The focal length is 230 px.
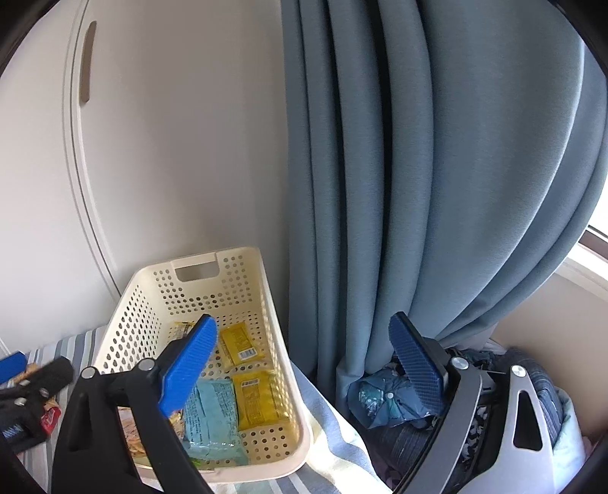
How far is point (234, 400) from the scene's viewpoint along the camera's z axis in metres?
0.208

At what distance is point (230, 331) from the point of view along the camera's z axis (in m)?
0.305

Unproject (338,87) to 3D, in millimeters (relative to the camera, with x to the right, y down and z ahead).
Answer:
(40, -196, 231)

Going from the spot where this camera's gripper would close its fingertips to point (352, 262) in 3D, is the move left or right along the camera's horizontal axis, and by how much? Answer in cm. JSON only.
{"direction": "right", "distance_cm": 6.4}

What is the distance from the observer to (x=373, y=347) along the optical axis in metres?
0.409

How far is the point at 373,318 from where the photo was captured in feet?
1.241

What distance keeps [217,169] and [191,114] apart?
0.108m

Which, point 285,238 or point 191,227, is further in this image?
point 285,238

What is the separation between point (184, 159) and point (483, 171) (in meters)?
0.408

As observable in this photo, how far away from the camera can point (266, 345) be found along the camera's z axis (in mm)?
295

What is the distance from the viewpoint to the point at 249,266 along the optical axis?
0.332 m

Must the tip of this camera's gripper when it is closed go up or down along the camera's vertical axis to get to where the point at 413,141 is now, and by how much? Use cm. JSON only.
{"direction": "up", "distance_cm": 15.3}

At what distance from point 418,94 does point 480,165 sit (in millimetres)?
97

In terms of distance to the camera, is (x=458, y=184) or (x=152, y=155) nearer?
(x=458, y=184)

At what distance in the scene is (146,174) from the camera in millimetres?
291

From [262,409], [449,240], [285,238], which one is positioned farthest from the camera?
[285,238]

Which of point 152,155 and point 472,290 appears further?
point 152,155

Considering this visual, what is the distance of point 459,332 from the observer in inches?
14.47

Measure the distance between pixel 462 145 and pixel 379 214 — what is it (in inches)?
5.35

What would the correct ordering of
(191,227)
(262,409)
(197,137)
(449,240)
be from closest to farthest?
(262,409)
(449,240)
(197,137)
(191,227)

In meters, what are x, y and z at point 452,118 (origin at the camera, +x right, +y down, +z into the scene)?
(0.153, -0.137, 0.179)

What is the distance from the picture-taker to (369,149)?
0.241 m

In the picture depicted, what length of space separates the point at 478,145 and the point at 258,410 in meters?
0.355

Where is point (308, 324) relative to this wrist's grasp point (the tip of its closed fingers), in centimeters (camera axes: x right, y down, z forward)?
(0.6, 11.0, 32.5)

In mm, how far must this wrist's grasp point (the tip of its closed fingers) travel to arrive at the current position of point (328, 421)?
155

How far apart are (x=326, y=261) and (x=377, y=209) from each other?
0.382ft

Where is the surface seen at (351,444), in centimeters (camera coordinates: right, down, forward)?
(4.5, 19.2, 17.0)
